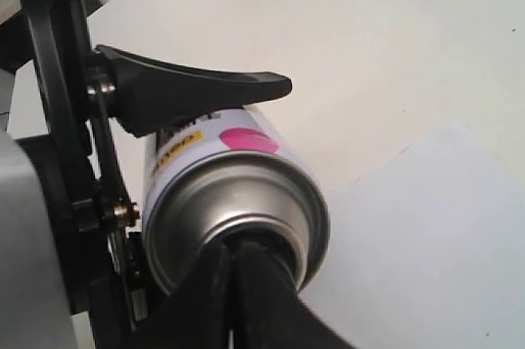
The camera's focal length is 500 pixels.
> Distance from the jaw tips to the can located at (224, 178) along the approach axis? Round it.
Depth-wise, along the approach, the can located at (224, 178) lies in front of the fingers by 0.04 m.
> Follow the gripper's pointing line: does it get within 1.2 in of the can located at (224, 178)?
Yes.
